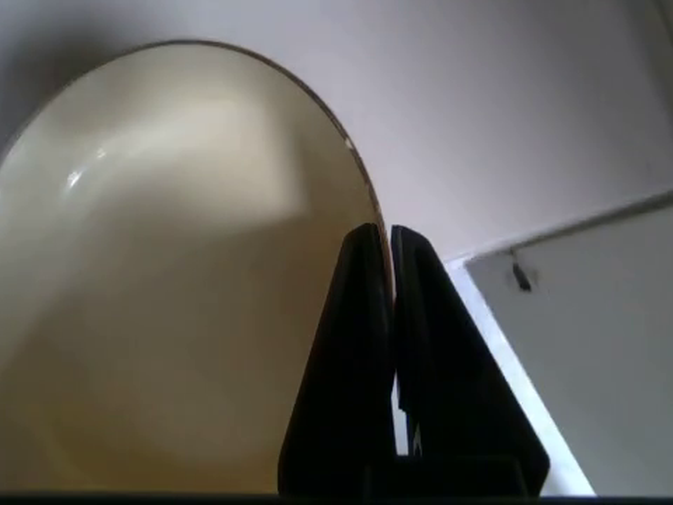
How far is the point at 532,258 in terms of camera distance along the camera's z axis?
368mm

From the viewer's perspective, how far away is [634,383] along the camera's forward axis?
0.318 metres

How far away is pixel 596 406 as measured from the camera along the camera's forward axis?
1.259ft

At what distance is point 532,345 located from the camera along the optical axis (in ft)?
1.460

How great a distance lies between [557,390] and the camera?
0.440 m

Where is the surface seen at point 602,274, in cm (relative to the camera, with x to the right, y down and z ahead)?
(17.5, 1.4, 29.5)

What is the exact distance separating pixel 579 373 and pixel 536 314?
0.060 meters

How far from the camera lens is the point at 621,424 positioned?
35.9cm

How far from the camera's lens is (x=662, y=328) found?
0.269 metres

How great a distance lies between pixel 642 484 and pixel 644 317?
0.191 meters

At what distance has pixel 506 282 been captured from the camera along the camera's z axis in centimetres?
43.2

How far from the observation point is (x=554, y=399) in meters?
0.455

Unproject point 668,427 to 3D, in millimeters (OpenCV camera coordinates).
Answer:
(228, 120, 305)

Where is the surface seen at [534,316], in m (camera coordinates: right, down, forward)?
(0.181, 0.058, 0.412)
